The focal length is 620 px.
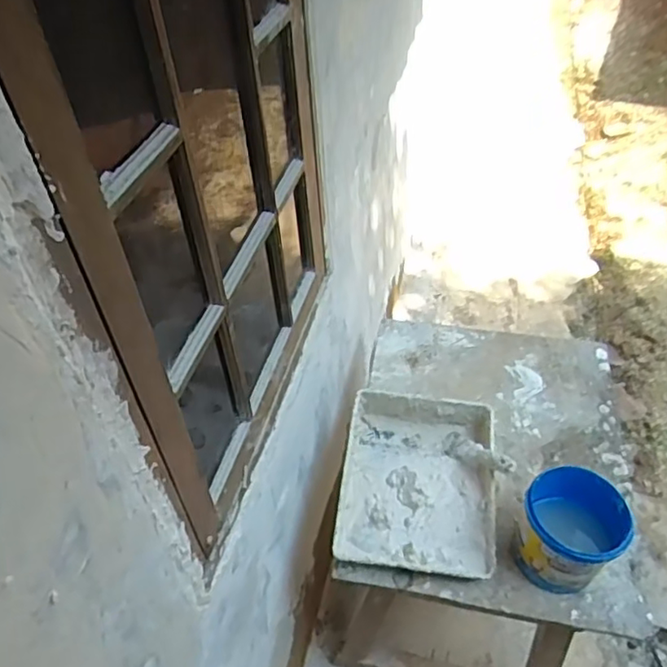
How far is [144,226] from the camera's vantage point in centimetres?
113.1

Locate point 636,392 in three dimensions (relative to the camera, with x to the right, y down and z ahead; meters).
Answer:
(1.126, 0.221, 2.279)

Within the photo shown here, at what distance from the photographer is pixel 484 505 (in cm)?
113.4

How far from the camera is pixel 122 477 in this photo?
0.570 meters

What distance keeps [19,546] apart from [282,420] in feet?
2.034

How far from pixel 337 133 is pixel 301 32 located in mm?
280

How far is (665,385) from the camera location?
7.474 feet

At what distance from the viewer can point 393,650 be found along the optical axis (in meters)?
1.421

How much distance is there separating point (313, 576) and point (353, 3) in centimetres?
121.5

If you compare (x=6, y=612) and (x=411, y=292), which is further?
(x=411, y=292)

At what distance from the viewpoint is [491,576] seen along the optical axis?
3.388ft

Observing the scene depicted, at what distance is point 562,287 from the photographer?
8.299 ft

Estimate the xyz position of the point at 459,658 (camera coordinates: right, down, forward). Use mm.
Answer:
(298, 767, 1448)

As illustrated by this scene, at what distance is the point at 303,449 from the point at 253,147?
0.602 meters

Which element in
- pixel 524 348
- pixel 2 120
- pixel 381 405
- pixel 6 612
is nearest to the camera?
pixel 2 120

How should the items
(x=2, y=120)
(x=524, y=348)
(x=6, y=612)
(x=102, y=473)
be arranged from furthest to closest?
(x=524, y=348) > (x=102, y=473) > (x=6, y=612) > (x=2, y=120)

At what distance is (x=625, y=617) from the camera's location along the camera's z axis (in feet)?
3.366

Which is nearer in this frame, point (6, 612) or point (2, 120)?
point (2, 120)

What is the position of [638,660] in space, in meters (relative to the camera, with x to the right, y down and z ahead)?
(0.790, 0.850, 1.589)

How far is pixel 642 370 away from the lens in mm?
2334

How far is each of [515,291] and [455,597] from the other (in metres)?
1.672

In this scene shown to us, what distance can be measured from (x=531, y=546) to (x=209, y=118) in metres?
0.838

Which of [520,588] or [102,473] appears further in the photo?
[520,588]
